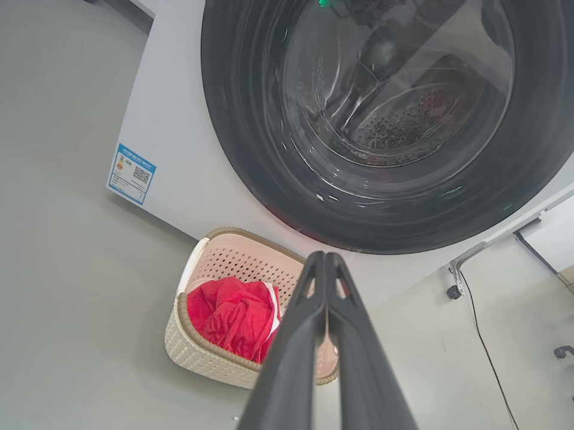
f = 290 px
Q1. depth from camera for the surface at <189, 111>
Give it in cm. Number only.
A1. 41.2

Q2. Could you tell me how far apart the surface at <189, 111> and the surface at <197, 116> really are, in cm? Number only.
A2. 1.1

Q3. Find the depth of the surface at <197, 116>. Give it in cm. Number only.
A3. 41.3

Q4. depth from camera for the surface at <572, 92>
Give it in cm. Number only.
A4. 26.9

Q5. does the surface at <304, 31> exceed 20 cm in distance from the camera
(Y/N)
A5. Y.

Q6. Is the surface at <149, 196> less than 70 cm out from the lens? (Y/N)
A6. Y.

